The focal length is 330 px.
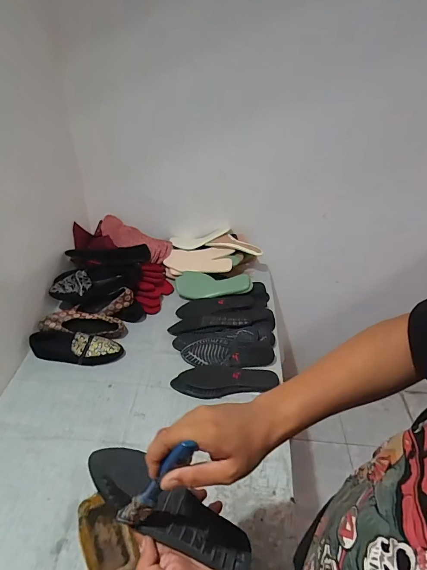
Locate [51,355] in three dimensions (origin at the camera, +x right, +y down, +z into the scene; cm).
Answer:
(-43.5, 18.9, 90.2)

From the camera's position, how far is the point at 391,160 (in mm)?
1031

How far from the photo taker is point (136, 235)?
1.20 m

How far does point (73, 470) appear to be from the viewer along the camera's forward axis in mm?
692

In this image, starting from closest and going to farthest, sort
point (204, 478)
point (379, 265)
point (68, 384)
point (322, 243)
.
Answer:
point (204, 478) → point (68, 384) → point (322, 243) → point (379, 265)

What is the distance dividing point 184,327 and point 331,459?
1.02 metres

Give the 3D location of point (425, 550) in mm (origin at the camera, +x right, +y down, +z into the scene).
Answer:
(146, 182, 229)

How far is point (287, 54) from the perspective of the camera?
38.9cm

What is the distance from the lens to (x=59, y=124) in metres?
1.05

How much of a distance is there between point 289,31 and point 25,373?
3.049 ft

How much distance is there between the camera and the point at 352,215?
1.24 metres

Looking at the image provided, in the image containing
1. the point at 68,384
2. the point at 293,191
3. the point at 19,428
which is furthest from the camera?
the point at 293,191

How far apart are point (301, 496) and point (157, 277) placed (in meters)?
1.10

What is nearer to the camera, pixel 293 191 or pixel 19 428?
pixel 19 428

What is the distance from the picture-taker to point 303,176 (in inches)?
40.45

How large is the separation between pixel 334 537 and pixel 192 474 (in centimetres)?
14.4

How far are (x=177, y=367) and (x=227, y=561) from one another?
506 millimetres

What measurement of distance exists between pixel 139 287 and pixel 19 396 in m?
0.43

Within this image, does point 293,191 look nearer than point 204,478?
No

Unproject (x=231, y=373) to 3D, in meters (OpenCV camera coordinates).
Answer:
(0.046, 0.227, 0.861)

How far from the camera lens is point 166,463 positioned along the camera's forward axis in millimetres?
326

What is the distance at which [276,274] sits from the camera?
1.44m

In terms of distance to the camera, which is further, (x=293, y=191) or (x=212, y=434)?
(x=293, y=191)
